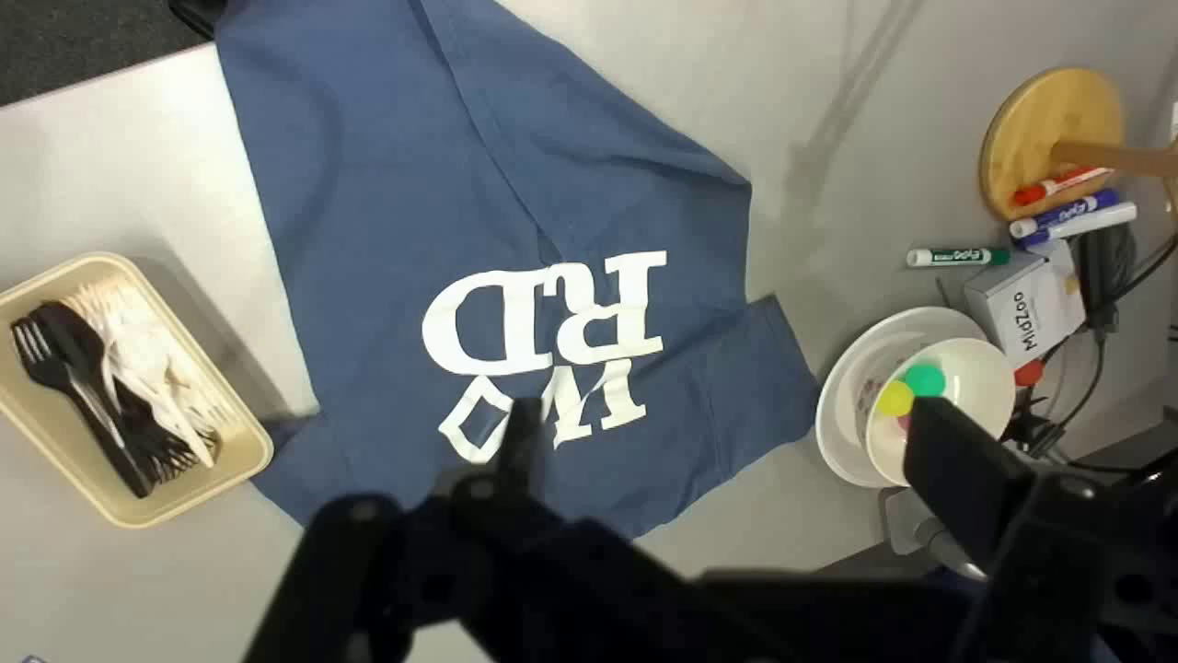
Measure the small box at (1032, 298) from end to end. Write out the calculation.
Real size: about 12.1 cm
Opposite edges: (985, 330), (1074, 271)
Size in pixels = sqrt((1074 - 985)^2 + (330 - 271)^2) = 107 px
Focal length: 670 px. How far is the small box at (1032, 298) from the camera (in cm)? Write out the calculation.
Distance from the camera = focal length * real size / size in pixels = 670 * 12.1 / 107 = 75.8 cm
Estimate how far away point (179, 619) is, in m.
0.69
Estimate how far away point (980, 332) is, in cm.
78.0
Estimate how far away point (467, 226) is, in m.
0.60
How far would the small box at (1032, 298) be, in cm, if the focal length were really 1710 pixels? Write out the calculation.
Distance from the camera = focal length * real size / size in pixels = 1710 * 12.1 / 107 = 193.4 cm
